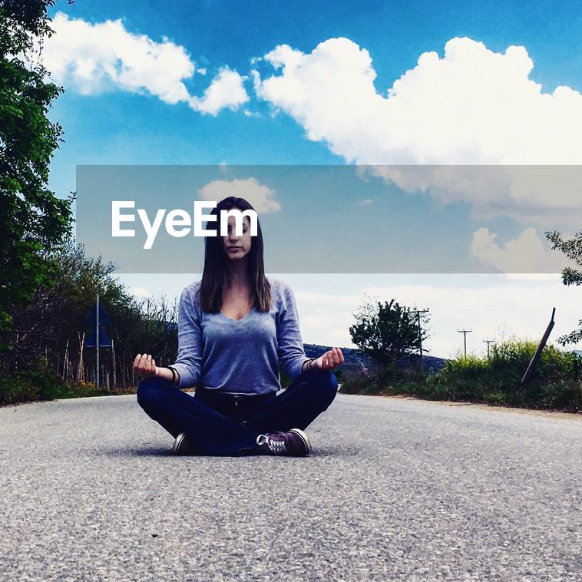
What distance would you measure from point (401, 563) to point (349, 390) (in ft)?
109

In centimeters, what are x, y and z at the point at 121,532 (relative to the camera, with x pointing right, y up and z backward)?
(-61, -87, -312)

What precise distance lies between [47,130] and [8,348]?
4.22 m

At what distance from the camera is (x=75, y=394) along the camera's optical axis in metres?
22.1

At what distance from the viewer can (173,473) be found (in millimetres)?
4558

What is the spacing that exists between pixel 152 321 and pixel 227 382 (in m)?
31.1

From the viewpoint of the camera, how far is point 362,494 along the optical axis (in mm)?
3982

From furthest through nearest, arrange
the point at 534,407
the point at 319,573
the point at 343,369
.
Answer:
the point at 343,369, the point at 534,407, the point at 319,573

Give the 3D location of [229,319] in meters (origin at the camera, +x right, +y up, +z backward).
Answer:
(-0.37, -0.17, -5.15)

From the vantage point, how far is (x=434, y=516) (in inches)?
138

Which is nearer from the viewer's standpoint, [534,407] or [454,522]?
[454,522]

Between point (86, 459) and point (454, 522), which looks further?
point (86, 459)

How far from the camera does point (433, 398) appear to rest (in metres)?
26.3

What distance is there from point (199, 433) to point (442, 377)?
2459 centimetres

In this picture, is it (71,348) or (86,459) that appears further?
(71,348)

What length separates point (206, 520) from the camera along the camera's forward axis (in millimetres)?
3324

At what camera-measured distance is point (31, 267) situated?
1567cm

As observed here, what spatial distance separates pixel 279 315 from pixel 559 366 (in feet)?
61.8

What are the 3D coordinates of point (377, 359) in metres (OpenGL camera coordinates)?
(4.25, -3.37, -43.47)

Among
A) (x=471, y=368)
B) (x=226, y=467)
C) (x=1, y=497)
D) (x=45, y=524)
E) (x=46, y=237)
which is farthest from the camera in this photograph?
(x=471, y=368)

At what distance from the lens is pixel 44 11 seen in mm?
17528

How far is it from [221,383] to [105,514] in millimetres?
1818

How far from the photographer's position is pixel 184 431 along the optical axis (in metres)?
5.28
